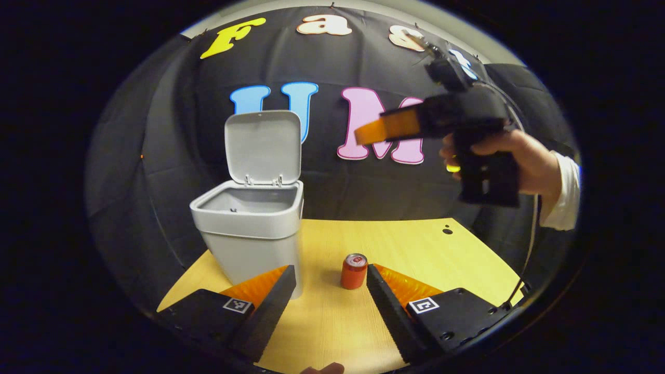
> does the grey plastic bin @ (254, 234) exceed 10 centimetres in distance from the camera
yes
> Give the depth of the surface at (251, 270) relative to the camera. Use a full sentence.
In this image, the depth of the surface at (251, 270) is roughly 27.7 centimetres.
> What depth does the camera see the surface at (217, 206) at? Use a full sentence.
The camera sees the surface at (217, 206) at a depth of 31.6 centimetres.
> Estimate the camera's range to the surface at (389, 236). Use a full sentence.
The depth at the surface at (389, 236) is 65.1 centimetres.
> distance the grey plastic bin @ (254, 234) and the surface at (306, 299)
Use a full sentence.
The distance of the grey plastic bin @ (254, 234) from the surface at (306, 299) is about 27.2 centimetres.
> how far away is the surface at (400, 246) from the camera in this shot
Use a full sentence.
The distance between the lens and the surface at (400, 246) is 57.7 centimetres.
